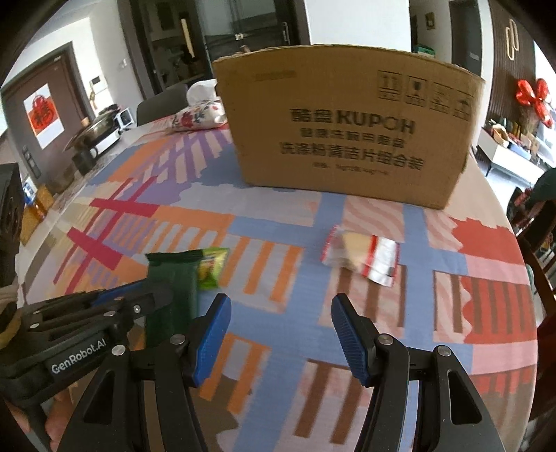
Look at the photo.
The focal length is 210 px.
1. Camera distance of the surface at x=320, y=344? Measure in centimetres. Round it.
approximately 13 centimetres
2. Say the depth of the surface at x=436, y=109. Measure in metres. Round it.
approximately 0.11 metres
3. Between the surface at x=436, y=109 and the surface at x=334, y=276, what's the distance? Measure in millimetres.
approximately 159 millimetres
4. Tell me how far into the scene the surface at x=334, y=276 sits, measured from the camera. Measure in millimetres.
approximately 160 millimetres
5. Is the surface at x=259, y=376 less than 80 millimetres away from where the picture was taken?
nope
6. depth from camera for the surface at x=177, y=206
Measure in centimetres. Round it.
approximately 25 centimetres
